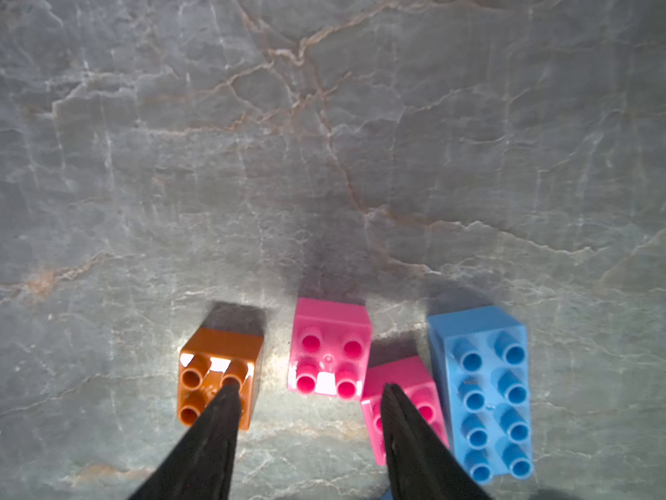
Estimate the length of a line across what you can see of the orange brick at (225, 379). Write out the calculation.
Physical span ≈ 3.1 cm
Edges: (179, 375), (257, 382)
Apparent span = sqrt((257 - 179)^2 + (382 - 375)^2) = 78 px
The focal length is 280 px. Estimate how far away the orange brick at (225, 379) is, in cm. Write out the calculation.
Distance from the camera = focal length * physical span / apparent span = 280 * 3.1 / 78 = 11.1 cm
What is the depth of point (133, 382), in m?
0.138
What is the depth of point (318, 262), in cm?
12.4
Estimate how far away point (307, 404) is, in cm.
13.7
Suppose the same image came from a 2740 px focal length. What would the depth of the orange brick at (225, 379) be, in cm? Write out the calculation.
Distance from the camera = focal length * physical span / apparent span = 2740 * 3.1 / 78 = 108.9 cm
